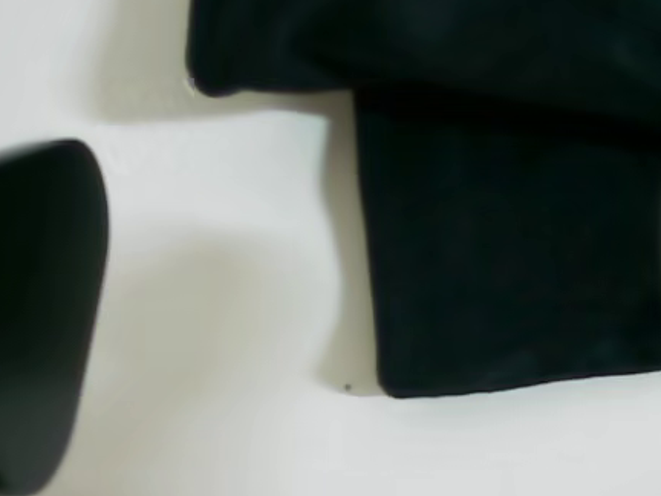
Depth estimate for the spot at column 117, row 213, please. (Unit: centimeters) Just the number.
21.0
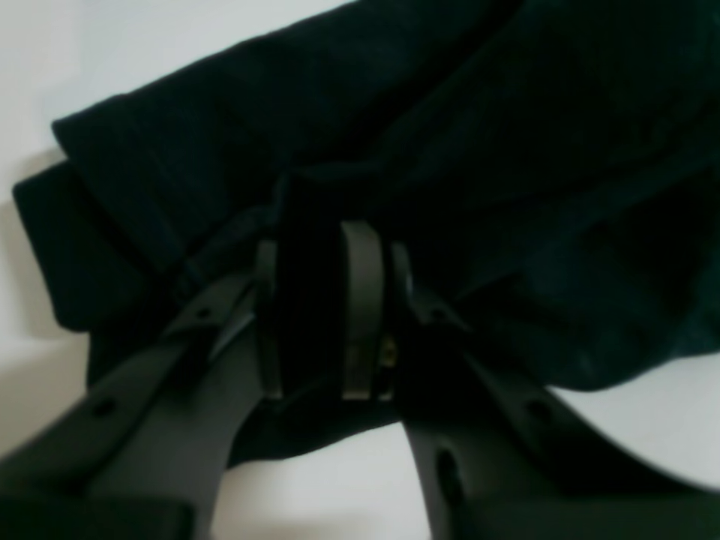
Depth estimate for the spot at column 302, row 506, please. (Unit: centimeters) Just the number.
12.8
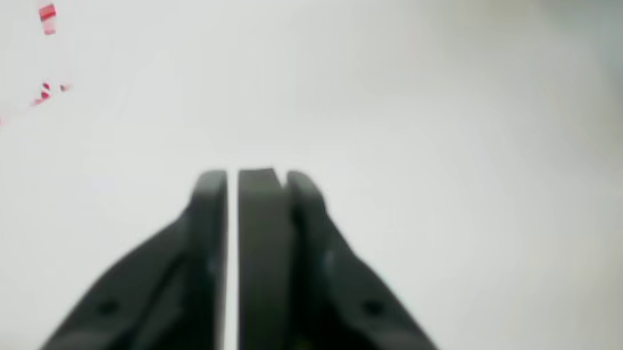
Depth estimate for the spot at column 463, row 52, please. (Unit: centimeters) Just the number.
24.0
